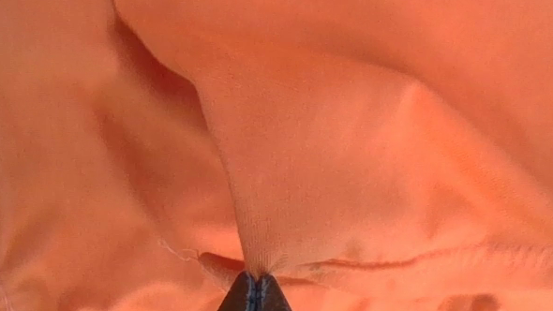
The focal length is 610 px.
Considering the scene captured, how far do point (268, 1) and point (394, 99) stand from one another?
0.151 ft

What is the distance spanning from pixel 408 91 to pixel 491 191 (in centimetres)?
4.4

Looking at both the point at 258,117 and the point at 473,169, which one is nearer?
the point at 258,117

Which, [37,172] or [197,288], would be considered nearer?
[37,172]

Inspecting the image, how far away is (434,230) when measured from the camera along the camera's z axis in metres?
0.20

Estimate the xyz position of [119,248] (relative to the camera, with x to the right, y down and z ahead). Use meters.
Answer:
(-0.048, 0.028, 0.181)

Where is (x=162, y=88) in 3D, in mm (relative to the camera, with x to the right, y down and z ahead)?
(-32, -19, 174)

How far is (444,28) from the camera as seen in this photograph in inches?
7.26

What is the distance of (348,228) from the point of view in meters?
0.18

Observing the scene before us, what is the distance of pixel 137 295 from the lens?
0.18m

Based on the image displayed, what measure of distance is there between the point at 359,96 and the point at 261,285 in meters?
0.07

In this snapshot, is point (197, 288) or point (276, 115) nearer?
point (276, 115)

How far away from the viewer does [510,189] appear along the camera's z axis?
0.19m

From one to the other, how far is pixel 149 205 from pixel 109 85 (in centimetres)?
3.8

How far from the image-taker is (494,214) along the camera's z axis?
19.8 centimetres

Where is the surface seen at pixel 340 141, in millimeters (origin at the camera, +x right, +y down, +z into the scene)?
(18, -4, 174)

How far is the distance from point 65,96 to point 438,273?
132 mm

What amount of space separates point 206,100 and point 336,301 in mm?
118

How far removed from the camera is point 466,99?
0.630 ft

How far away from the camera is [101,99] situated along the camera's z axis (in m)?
0.17

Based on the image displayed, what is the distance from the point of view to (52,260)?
17.3 cm
